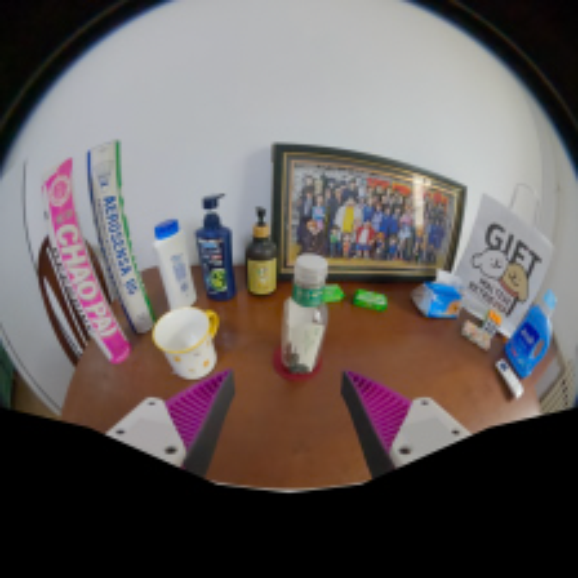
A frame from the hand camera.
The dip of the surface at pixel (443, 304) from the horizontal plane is 62 degrees.
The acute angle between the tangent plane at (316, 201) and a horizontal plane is 78 degrees.
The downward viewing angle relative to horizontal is 36 degrees.
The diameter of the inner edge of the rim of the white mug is 9 centimeters.
